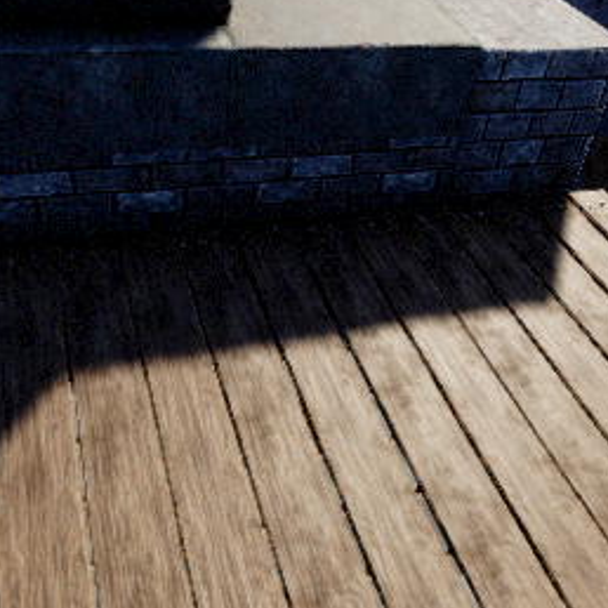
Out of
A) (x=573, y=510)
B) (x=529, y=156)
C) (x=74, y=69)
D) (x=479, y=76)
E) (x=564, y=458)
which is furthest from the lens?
(x=529, y=156)

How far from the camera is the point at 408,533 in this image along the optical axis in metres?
2.84

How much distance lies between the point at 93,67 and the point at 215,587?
91.8 inches

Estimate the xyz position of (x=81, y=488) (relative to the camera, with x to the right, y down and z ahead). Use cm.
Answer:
(-84, 70, 287)

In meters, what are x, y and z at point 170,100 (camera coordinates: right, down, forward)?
(-0.64, -0.99, 3.69)

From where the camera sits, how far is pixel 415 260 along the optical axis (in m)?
4.19

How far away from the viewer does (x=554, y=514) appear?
2.97 metres

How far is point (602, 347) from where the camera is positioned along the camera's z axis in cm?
378

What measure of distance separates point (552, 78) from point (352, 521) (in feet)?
9.30

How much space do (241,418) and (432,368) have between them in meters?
0.95

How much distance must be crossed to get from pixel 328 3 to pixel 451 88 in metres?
0.84

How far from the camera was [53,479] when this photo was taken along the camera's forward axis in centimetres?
287

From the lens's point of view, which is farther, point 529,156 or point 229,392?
point 529,156

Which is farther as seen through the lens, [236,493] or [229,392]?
[229,392]

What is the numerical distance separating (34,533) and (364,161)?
8.56 ft

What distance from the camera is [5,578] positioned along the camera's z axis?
101 inches

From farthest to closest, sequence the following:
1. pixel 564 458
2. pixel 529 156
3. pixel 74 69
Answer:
pixel 529 156
pixel 74 69
pixel 564 458

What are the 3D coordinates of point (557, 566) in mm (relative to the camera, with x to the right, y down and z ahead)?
(951, 983, 2796)

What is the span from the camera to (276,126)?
3.95m

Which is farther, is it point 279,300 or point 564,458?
point 279,300

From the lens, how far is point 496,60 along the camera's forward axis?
409 centimetres

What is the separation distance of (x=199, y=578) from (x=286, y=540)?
13.5 inches

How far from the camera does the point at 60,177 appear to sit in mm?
3789
